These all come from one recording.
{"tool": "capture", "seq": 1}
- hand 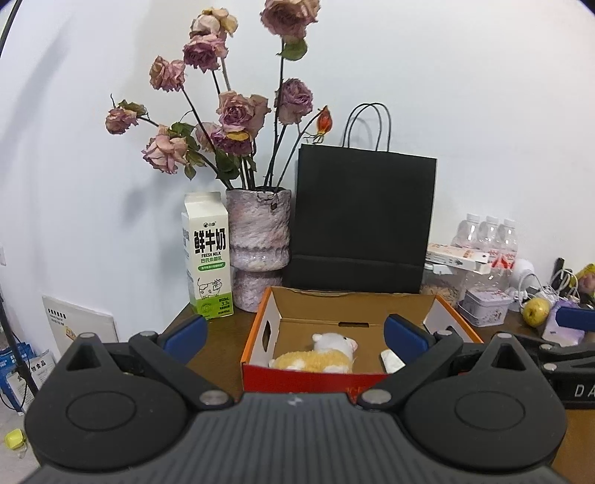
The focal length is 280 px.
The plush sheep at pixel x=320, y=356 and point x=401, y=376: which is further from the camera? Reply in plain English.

That would be the plush sheep at pixel x=320, y=356.

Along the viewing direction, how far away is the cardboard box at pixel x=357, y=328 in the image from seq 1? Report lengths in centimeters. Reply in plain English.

49.6 cm, roughly.

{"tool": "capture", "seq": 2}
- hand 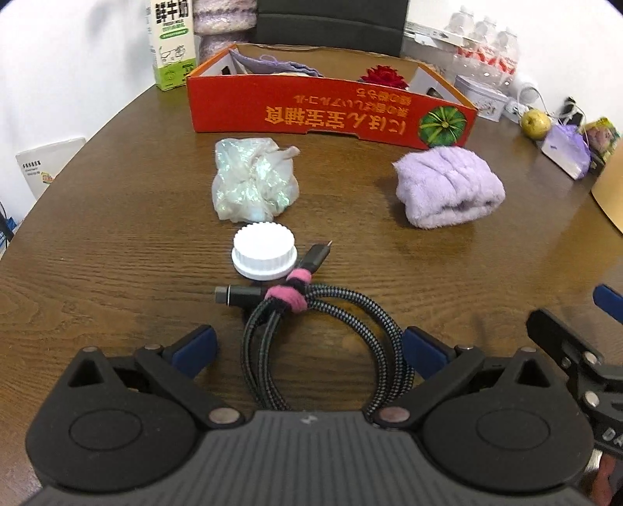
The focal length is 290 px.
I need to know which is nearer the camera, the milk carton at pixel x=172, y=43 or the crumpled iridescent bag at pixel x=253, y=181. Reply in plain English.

the crumpled iridescent bag

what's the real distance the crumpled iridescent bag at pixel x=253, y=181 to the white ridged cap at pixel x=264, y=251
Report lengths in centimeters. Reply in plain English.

roughly 4.5 cm

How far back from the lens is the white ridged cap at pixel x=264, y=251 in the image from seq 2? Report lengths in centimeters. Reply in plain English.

Maybe 16.5 cm.

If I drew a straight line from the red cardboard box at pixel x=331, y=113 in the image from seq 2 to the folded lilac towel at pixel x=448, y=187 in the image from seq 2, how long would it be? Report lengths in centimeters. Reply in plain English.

Straight line: 15.8 cm.

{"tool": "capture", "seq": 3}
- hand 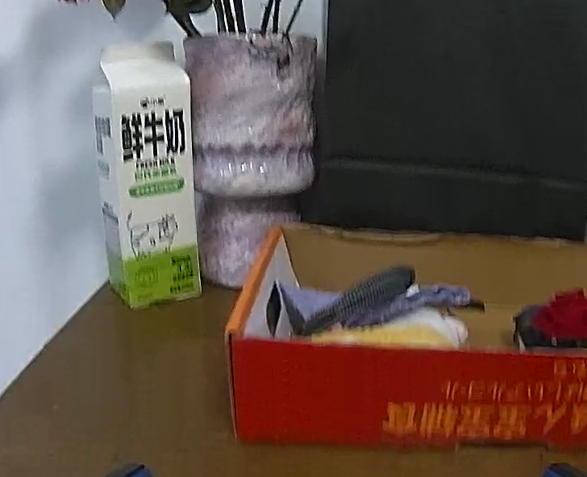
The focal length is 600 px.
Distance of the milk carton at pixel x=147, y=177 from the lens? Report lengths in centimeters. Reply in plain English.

It's roughly 50.7 cm from the lens.

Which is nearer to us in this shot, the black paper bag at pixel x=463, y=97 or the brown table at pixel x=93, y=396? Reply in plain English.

That would be the brown table.

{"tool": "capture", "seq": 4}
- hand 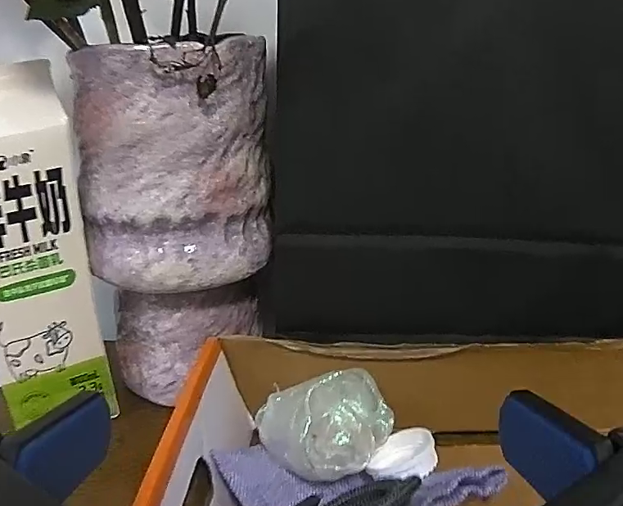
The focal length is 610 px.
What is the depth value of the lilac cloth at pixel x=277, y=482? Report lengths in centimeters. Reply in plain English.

29.3 cm from the camera.

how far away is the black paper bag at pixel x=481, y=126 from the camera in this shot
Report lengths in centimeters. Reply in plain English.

About 32.6 cm.

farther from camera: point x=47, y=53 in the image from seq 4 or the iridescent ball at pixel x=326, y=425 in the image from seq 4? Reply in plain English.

Looks like point x=47, y=53 in the image from seq 4.

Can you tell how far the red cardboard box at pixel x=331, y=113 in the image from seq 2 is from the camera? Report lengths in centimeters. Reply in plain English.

Around 28.0 cm.

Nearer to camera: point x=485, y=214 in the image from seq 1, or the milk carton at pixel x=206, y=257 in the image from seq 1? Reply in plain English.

Pretty sure it's the milk carton at pixel x=206, y=257 in the image from seq 1.

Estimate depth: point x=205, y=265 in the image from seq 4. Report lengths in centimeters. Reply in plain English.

That's 35.3 cm.

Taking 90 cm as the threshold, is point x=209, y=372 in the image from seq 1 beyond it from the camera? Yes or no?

no

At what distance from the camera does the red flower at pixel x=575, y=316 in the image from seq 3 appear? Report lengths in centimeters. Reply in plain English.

It's 36.2 cm away.

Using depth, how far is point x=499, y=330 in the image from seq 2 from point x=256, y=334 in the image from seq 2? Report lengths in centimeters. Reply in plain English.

They're about 16.3 cm apart.

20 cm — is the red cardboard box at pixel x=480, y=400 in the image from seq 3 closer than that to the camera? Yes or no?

no

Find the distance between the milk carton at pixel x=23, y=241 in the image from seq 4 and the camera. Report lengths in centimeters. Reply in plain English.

Estimated at 32.0 cm.

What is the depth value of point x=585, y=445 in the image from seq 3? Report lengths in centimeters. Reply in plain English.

Roughly 32.0 cm.

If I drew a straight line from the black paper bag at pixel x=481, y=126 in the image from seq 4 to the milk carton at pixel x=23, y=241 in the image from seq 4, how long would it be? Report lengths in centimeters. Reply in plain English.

26.5 cm

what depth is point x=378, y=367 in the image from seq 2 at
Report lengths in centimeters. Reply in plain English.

About 15.0 cm from the camera.

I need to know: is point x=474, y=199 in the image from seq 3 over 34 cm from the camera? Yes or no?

yes

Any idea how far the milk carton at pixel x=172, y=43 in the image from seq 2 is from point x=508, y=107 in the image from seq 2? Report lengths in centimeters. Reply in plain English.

approx 73.0 cm

